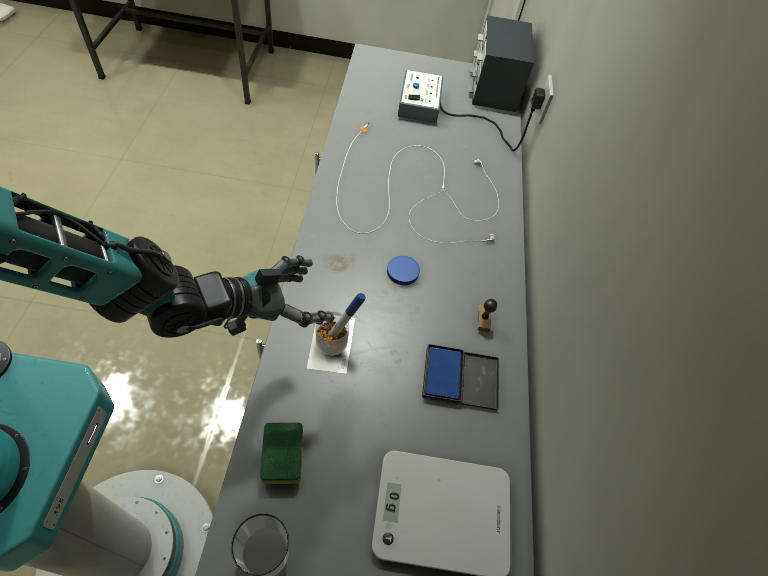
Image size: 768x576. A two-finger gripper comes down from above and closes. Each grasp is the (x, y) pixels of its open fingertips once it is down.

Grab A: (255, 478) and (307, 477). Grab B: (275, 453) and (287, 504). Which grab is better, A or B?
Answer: A

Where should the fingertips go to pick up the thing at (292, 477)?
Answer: [[257, 455], [308, 454]]

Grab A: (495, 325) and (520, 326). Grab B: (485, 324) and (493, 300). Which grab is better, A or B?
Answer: B

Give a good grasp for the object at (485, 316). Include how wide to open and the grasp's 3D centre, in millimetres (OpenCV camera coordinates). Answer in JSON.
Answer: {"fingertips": [[474, 311], [499, 313]], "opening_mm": 52, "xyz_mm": [209, 49, 1052]}

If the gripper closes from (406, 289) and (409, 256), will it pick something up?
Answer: Yes

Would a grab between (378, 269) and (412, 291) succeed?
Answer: No

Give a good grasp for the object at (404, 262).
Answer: [[383, 267], [423, 276]]

